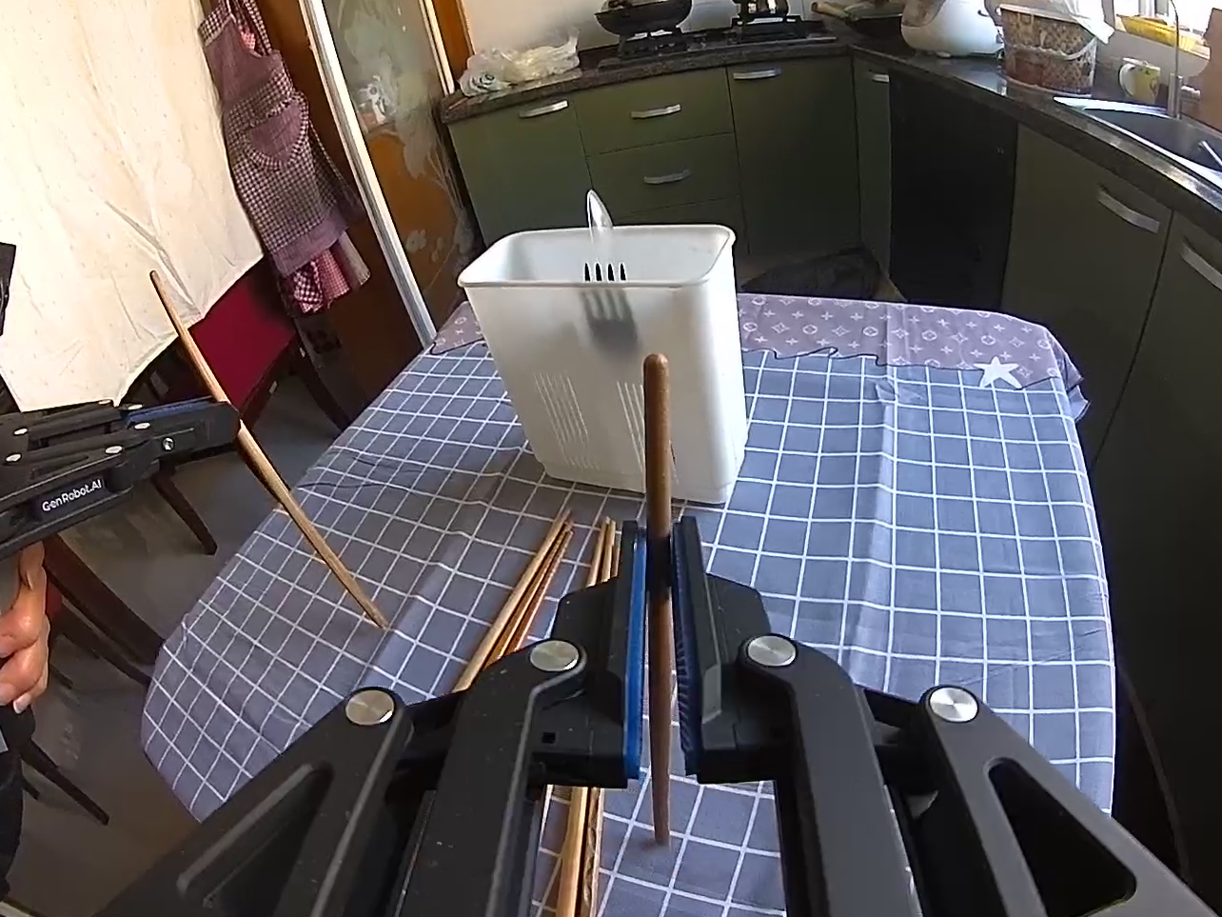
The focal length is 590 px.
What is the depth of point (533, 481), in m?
0.399
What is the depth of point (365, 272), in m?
1.324
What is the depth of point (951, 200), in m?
1.159
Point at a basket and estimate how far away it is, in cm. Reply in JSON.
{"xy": [566, 341], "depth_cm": 30.1}
